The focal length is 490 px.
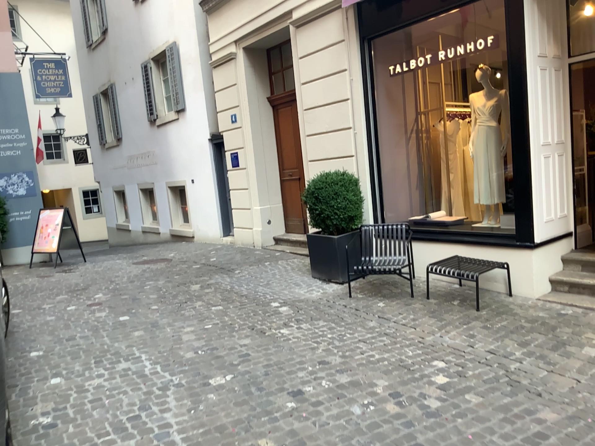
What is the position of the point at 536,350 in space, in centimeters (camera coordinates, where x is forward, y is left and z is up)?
(385, -191, -100)

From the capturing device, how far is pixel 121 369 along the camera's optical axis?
3.71 meters

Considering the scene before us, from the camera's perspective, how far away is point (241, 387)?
3363 mm

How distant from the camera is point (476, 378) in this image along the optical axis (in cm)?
342

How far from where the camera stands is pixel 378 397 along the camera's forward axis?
3.18 meters

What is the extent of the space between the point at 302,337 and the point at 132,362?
143 cm

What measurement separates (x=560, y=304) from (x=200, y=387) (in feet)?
11.3

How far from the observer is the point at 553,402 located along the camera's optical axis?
10.1 ft

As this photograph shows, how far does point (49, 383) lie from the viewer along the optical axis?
348 centimetres

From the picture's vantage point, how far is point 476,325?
445 cm

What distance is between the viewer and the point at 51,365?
12.6 ft

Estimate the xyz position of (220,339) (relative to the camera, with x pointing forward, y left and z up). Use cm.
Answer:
(435, 63, -102)

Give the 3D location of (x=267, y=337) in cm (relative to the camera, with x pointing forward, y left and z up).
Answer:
(438, 22, -101)

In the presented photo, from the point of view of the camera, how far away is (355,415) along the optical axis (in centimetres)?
295
